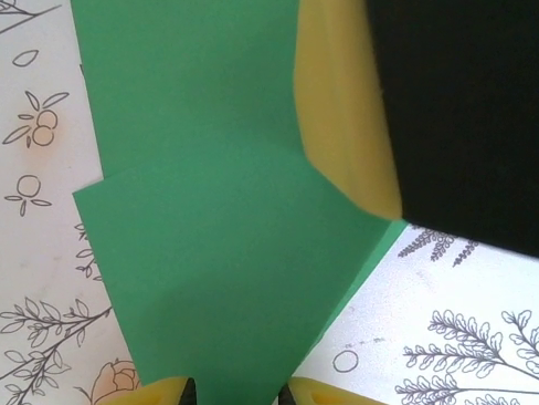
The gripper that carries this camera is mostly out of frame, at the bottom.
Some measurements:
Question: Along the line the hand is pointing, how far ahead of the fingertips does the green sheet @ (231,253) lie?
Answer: Roughly 2.3cm.

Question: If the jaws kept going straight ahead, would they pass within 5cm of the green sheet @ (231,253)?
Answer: Yep.

